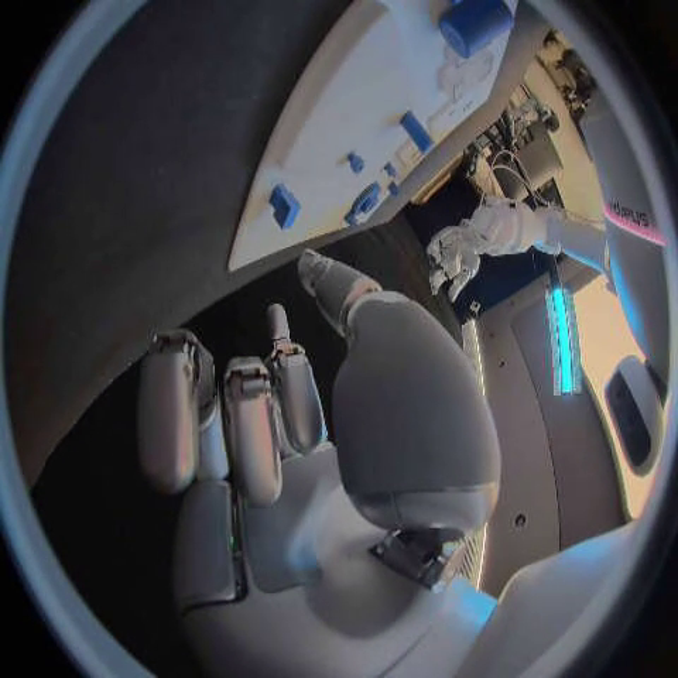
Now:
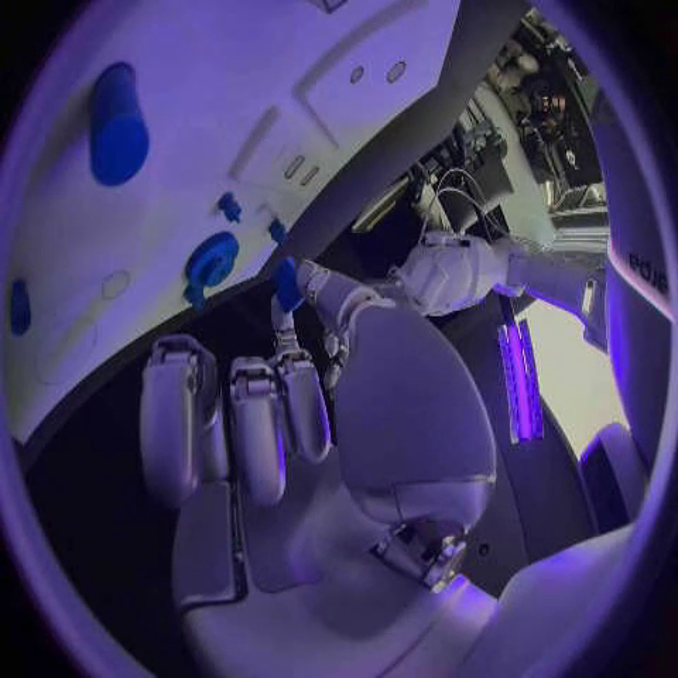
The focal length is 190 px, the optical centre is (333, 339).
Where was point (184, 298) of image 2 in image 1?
[340, 220]
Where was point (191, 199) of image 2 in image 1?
[381, 160]
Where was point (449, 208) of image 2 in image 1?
[503, 182]
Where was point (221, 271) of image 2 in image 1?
[371, 205]
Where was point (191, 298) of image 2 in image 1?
[350, 219]
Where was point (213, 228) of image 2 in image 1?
[375, 178]
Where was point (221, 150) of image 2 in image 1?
[399, 142]
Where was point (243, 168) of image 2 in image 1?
[403, 152]
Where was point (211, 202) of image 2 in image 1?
[383, 164]
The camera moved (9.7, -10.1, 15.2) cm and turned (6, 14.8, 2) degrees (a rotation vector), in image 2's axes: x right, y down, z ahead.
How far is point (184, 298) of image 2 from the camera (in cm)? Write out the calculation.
In image 1: (340, 220)
Lens distortion: too large to triangulate
Depth ≈ 18.1 cm
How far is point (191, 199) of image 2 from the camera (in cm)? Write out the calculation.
In image 1: (381, 160)
Lens distortion: too large to triangulate
Depth ≈ 9.5 cm
